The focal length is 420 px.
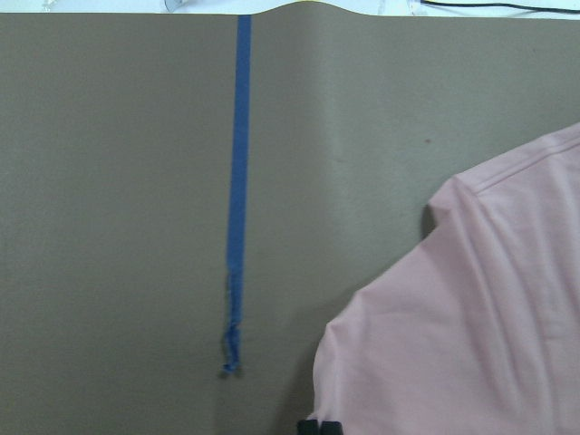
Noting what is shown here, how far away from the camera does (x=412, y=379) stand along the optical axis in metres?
0.21

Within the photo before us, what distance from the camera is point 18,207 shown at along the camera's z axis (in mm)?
243

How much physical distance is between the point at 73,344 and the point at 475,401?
0.661 feet

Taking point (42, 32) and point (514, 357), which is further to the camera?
point (42, 32)

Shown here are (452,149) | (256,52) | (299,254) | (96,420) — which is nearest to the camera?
(96,420)

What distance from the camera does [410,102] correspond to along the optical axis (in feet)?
0.94

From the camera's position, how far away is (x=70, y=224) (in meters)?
0.24

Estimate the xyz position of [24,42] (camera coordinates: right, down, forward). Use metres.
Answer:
(-0.189, -0.126, 0.298)

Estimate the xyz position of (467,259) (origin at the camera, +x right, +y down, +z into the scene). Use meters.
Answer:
(0.100, 0.022, 0.238)

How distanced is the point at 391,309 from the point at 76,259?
17.3 cm

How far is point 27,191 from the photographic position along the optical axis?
247 mm

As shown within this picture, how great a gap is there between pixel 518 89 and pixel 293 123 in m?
0.16

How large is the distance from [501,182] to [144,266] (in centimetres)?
21.8

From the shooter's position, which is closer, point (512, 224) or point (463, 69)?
point (512, 224)

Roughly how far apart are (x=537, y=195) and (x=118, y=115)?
269 mm

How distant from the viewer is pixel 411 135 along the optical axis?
0.28m

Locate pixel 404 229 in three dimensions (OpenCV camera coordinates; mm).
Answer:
(66, 6, 245)

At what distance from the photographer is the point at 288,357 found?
212 mm

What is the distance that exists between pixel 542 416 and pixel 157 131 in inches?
10.45

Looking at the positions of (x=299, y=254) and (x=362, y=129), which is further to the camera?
(x=362, y=129)

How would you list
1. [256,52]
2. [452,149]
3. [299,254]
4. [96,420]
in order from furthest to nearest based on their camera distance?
[256,52] > [452,149] > [299,254] > [96,420]

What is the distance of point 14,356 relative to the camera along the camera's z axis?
20.8 cm

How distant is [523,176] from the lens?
264 millimetres
